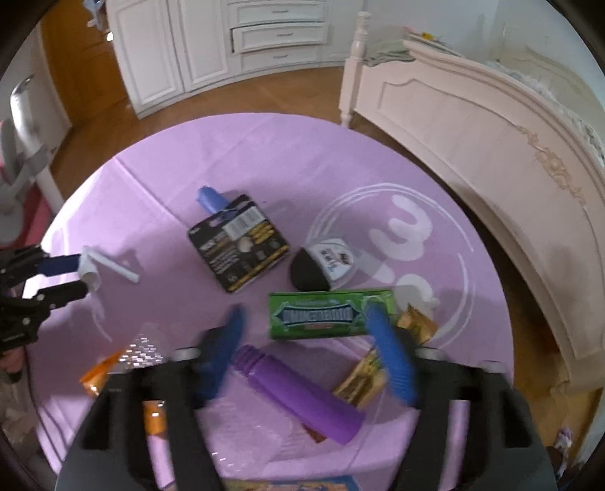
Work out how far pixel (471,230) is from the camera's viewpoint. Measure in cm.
19.1 cm
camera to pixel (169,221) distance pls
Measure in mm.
191 mm
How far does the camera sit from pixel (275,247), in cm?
17.5 cm
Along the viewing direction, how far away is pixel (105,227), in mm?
185 mm
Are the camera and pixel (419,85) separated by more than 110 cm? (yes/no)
No
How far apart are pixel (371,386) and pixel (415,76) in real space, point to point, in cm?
100.3 cm
